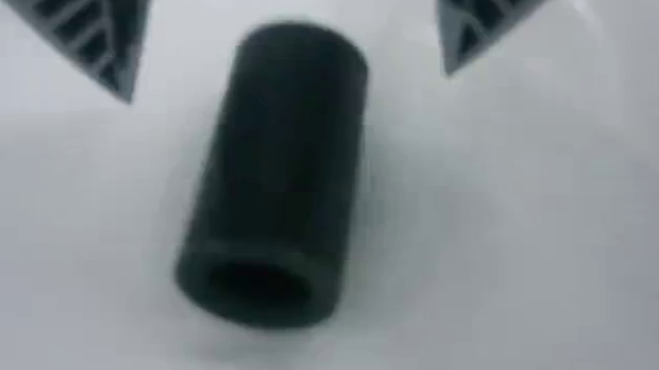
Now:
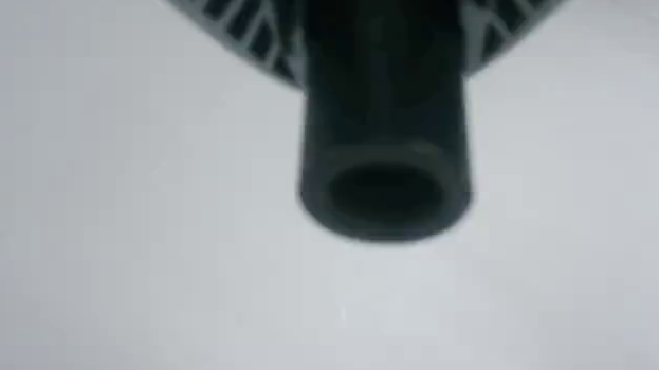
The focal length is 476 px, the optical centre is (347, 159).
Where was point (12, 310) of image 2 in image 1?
out of view
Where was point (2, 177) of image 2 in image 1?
out of view
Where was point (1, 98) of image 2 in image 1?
out of view
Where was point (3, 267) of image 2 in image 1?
out of view
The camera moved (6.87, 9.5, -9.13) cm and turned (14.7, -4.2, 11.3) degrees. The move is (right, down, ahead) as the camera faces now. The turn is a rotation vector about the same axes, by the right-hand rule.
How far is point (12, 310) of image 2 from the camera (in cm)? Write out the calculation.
In image 1: out of view, so can't triangulate
Depth by eye ≈ 25.7 cm
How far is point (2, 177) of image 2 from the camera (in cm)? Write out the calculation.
In image 1: out of view, so can't triangulate
Depth by eye ≈ 23.5 cm
